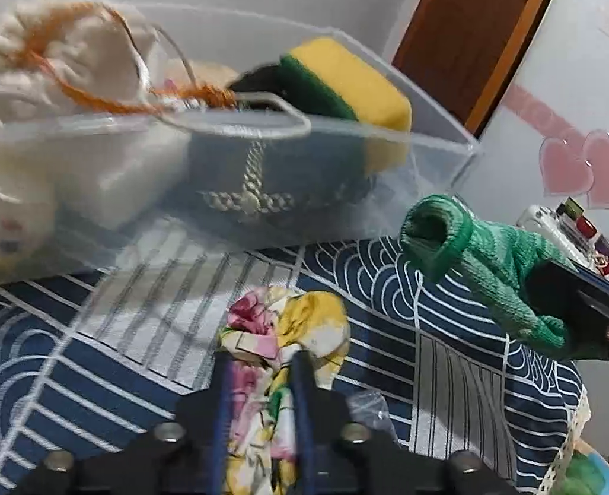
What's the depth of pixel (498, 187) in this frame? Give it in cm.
117.1 centimetres

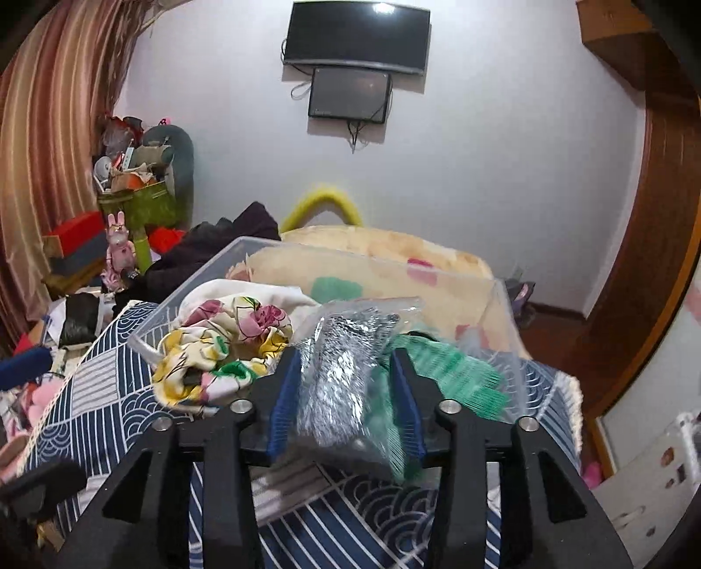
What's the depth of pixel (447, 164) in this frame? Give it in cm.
123.7 centimetres

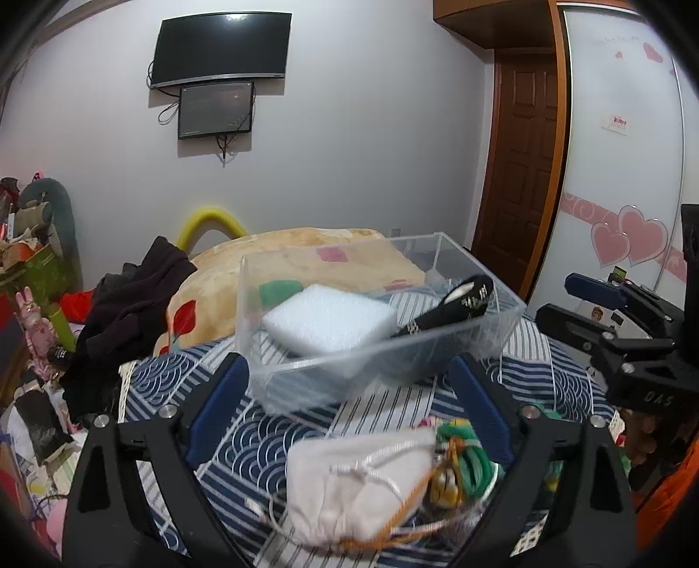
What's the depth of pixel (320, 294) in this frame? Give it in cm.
28.0 centimetres

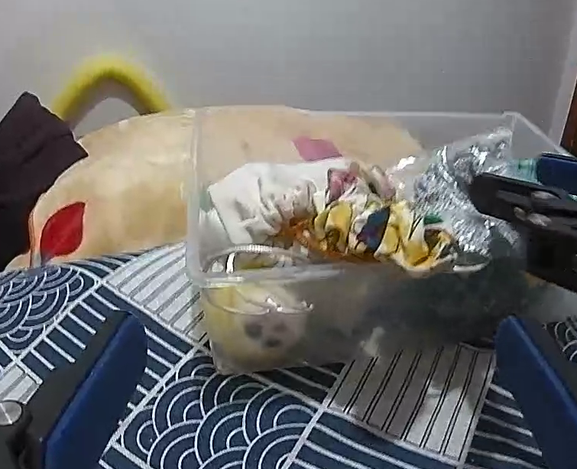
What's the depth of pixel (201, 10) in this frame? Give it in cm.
135.4 centimetres

